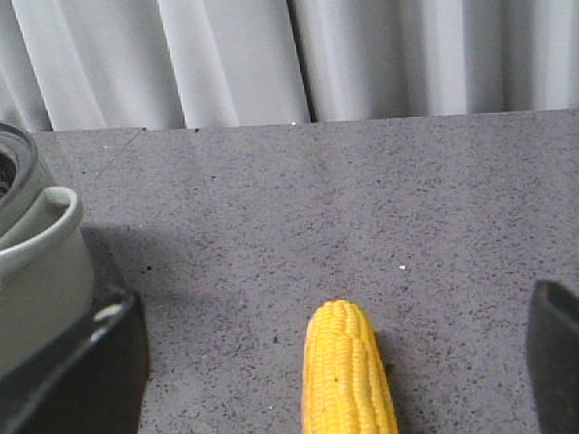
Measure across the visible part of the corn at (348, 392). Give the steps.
Actual size ~ 4.5 cm
Edge pixels: (303, 392), (388, 392)
Size in pixels = 388 - 303 = 85 px
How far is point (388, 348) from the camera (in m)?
0.414
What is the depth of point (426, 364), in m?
0.398
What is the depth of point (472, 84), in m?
0.690
